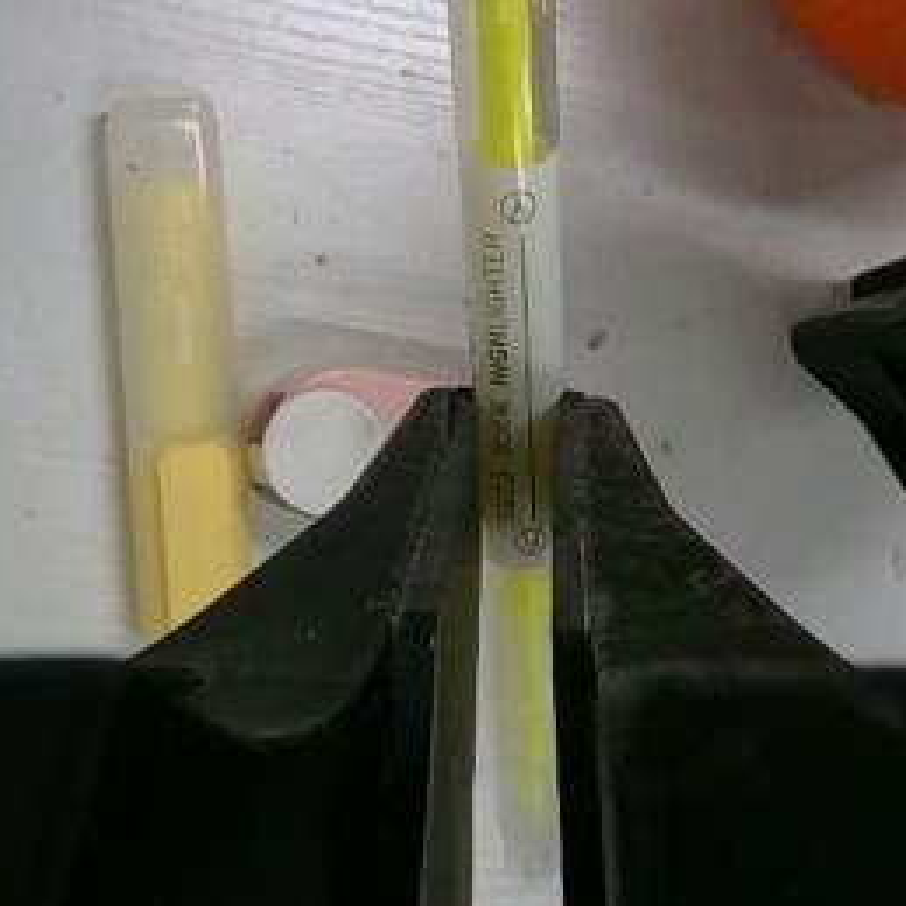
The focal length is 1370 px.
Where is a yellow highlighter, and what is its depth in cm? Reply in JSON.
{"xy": [180, 442], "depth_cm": 28.3}
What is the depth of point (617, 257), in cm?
34.1
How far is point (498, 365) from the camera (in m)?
0.141
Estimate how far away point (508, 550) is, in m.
0.134
